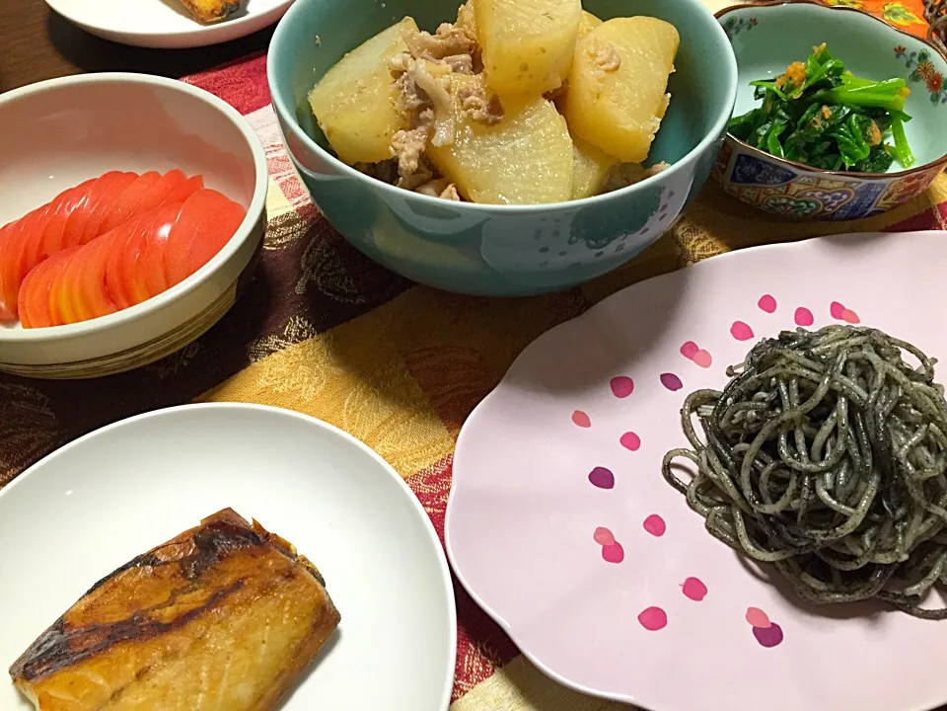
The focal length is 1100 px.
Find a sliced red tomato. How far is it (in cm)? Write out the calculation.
Location: (200, 232)
Endpoints: (168, 284), (226, 197)
Span in pixels = √((226 - 168)² + (284 - 197)²) = 105 px
True span ≈ 4.2 cm
Distance from the camera = focal length · true span / span in pixels = 1100 · 4.2 / 105 = 44.0 cm
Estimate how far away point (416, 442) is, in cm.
43.3
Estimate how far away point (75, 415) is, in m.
0.433
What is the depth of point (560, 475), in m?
0.413
